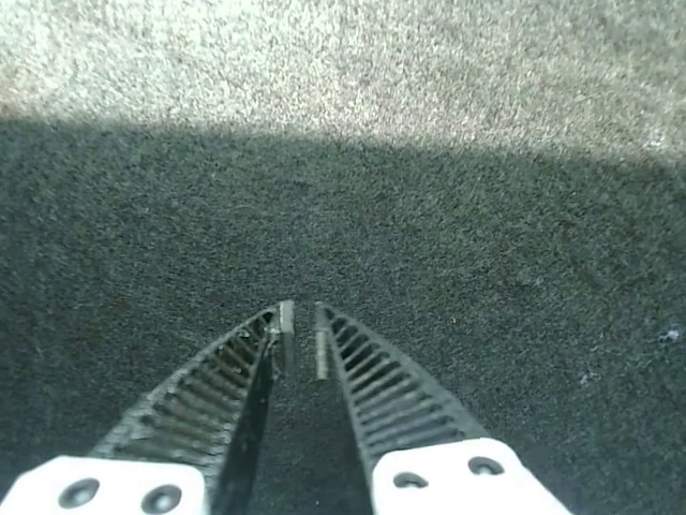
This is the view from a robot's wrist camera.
Estimate how far from the lens the spot at pixel x=560, y=380 is. Measure in centimeters. A rough figure will do.
approx. 15 centimeters
Estimate how far from the lens the spot at pixel x=271, y=369 is. Measure in centimeters. A rough figure will do.
approx. 12 centimeters
Estimate how far from the lens the spot at pixel x=455, y=196 is. Measure in centimeters. A rough figure will do.
approx. 16 centimeters
